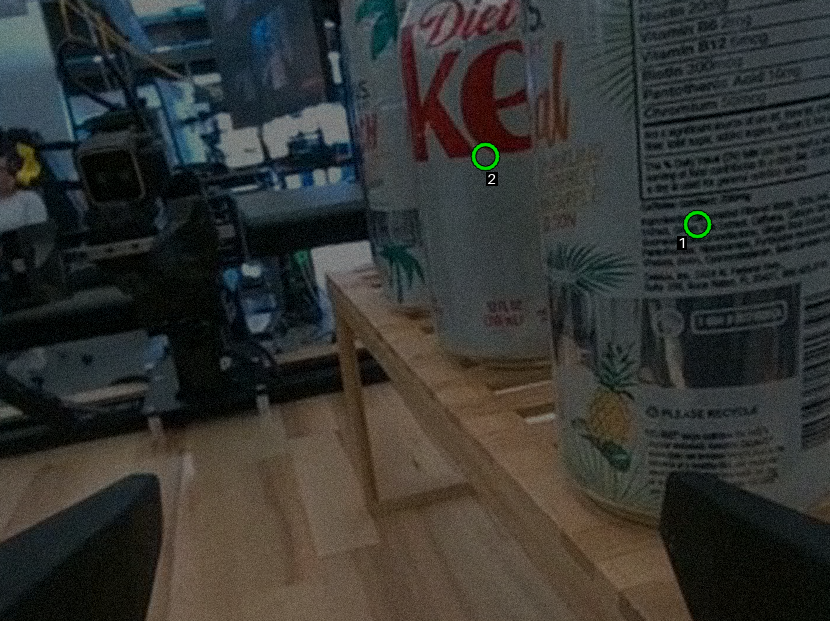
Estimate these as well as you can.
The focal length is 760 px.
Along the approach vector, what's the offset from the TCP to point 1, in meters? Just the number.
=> 0.030
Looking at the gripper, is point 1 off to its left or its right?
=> right
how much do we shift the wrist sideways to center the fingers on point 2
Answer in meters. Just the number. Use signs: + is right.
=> 0.029
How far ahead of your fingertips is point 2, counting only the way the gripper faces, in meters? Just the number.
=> 0.137
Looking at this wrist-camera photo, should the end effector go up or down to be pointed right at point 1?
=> up
